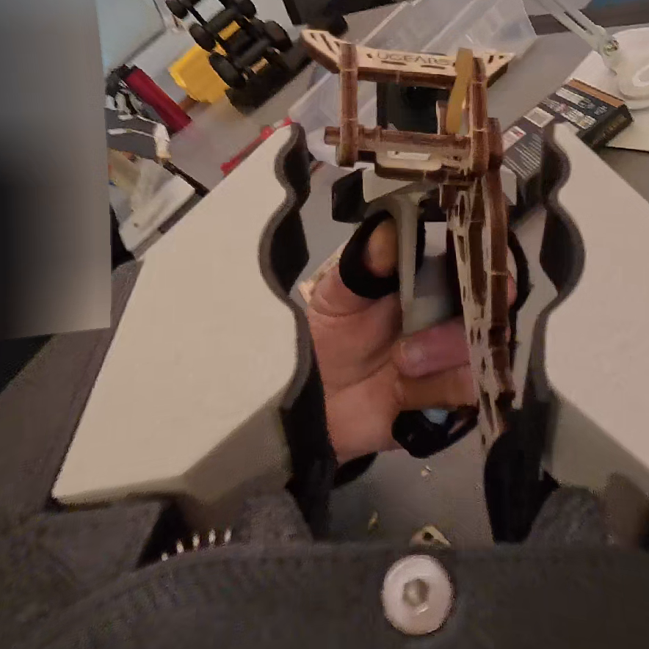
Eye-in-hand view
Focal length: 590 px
Q1. Give the depth of the surface at [368, 18] relative to the camera. Measure in centimetres. Leave out the unit.
A1. 125.1

Q2. Give me the depth of the surface at [262, 257]. Measure in centimetres. Leave out the unit.
A2. 9.4

Q3. How far from the camera would you say the surface at [330, 484] is (centimetres)? Leave out the unit.
A3. 34.9

Q4. Quick one: depth of the surface at [592, 448] (centimetres)? Leave out the unit.
A4. 6.8

Q5. The surface at [394, 511] or the surface at [202, 442], farther from camera?
A5. surface at [394, 511]

Q6. how far away is the surface at [183, 592] from the camera in this shot
Measure in centimetres. Leave out the unit.
A6. 5.9

Q7. dist the surface at [202, 442] to the surface at [330, 484] (centimetres)? Leave out the unit.
A7. 28.4

